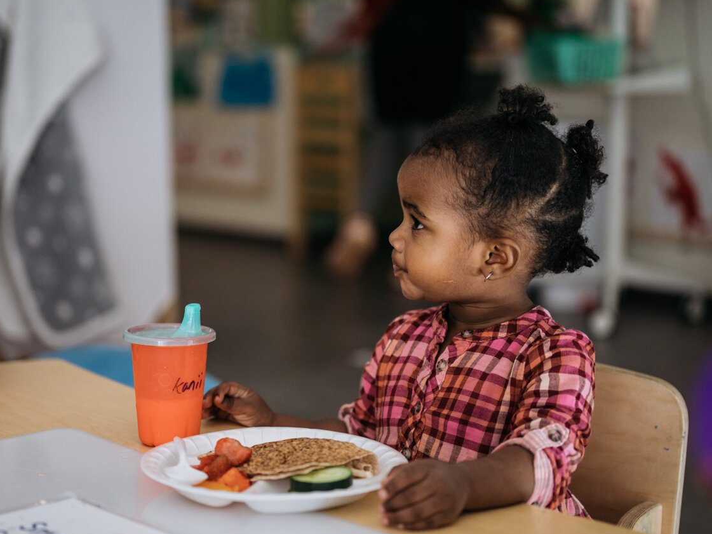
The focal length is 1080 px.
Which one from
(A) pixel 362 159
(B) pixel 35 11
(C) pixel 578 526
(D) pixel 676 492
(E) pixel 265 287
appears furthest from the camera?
(A) pixel 362 159

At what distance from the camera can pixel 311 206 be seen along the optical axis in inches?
259

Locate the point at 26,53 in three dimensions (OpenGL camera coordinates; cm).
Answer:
(-86, 56, -278)

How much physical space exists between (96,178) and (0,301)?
43 cm

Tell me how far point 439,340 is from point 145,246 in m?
1.93

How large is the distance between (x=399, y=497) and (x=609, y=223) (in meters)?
3.83

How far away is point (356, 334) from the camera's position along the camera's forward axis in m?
4.26

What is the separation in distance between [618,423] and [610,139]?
352cm

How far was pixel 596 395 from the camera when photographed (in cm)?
124

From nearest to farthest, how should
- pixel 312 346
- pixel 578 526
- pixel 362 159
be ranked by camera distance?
pixel 578 526, pixel 312 346, pixel 362 159

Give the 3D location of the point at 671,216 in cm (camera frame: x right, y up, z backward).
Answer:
(139, 22, -483)

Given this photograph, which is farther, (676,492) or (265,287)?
(265,287)

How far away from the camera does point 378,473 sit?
0.95m

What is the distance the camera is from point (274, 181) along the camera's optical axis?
6.55m

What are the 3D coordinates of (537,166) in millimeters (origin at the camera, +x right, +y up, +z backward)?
(208, 115, -1247)

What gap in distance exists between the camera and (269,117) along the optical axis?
6.47 metres

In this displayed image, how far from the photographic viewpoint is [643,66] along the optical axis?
4.83 m

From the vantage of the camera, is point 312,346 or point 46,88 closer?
point 46,88

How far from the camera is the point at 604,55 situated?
4271 mm

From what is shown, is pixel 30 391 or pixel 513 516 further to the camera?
pixel 30 391

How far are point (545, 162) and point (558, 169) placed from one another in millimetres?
19

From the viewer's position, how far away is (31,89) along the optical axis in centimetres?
280

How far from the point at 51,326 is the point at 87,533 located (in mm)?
2225
